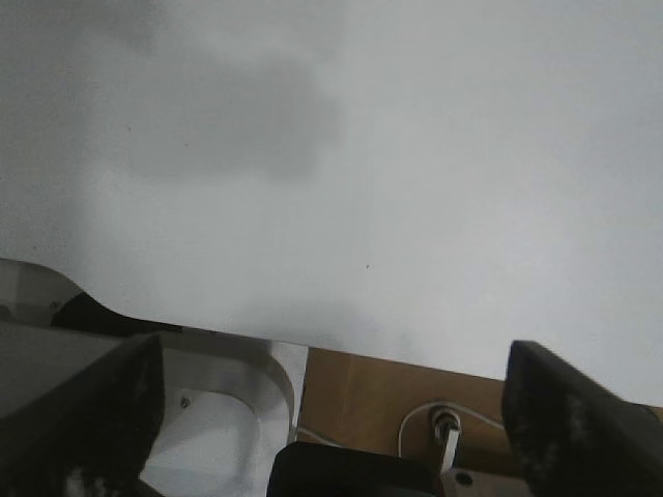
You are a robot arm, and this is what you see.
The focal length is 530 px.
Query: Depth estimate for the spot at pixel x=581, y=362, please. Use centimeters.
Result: 31.1 centimeters, roughly.
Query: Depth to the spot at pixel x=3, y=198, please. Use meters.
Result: About 0.319 meters.
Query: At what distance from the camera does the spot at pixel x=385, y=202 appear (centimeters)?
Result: Maybe 30.3 centimeters.
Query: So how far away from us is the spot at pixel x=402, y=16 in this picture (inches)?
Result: Close to 11.2 inches.
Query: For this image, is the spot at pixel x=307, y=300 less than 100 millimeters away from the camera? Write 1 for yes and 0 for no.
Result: 0
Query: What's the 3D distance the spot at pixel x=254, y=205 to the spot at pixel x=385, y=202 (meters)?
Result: ~0.076 meters
